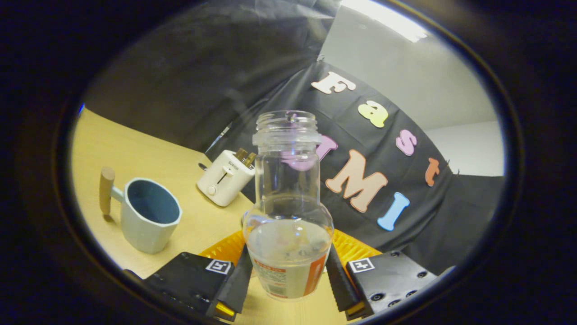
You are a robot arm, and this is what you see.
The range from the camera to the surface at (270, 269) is 7.5 centimeters.
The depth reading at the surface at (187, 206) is 30.4 centimeters.
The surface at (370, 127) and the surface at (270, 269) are 111.1 centimeters apart.
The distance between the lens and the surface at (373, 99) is 99.5 centimeters.
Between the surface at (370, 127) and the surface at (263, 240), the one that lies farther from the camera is the surface at (370, 127).
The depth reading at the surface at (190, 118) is 56.4 centimeters.
